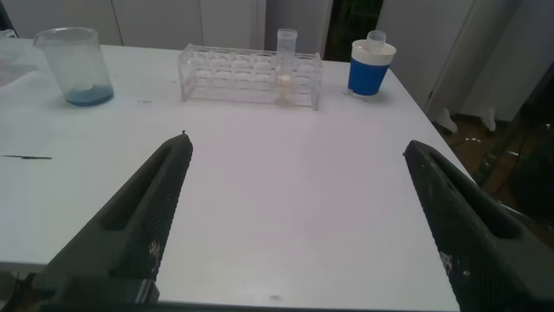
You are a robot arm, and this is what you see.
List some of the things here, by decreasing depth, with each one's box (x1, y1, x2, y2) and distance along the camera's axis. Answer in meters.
clear test tube rack: [178, 44, 323, 111]; 0.504 m
blue and white cup: [348, 40, 396, 96]; 0.498 m
clear plastic tube: [367, 30, 386, 54]; 0.489 m
clear plastic tube: [277, 29, 298, 101]; 0.443 m
clear plastic beaker: [34, 28, 113, 107]; 0.403 m

